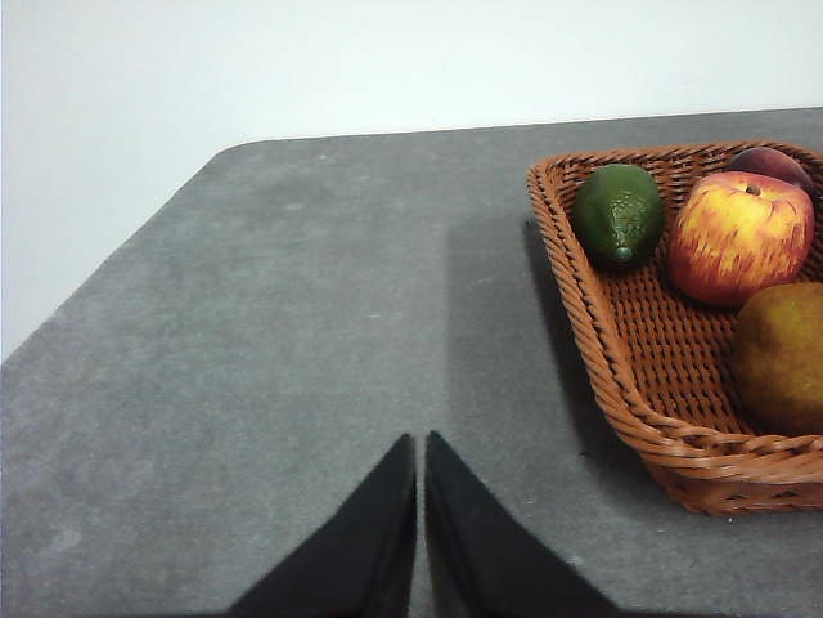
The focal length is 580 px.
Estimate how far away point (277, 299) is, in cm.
40.2
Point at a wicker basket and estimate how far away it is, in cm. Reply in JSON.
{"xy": [652, 346], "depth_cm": 31.3}
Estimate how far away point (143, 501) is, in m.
0.26
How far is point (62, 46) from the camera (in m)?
0.66
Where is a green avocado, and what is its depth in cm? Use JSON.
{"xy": [619, 205], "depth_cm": 35.3}
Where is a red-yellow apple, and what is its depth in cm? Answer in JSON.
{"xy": [743, 225], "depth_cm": 29.8}
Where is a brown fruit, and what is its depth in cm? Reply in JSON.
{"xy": [778, 335], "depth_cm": 24.0}
